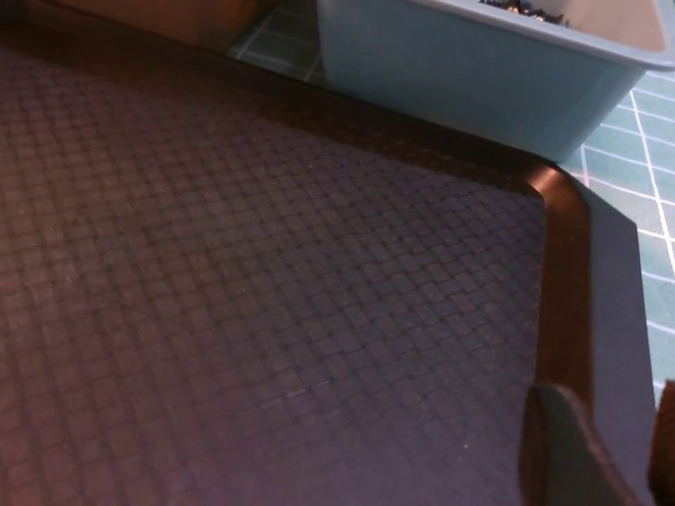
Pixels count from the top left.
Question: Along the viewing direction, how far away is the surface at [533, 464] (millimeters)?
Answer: 86

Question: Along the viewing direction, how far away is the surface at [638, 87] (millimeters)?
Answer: 523

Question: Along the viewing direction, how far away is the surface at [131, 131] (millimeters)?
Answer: 347

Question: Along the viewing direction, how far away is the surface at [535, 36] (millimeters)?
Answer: 329

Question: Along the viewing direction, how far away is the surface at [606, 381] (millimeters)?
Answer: 234

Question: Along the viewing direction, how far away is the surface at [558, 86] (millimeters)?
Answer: 356

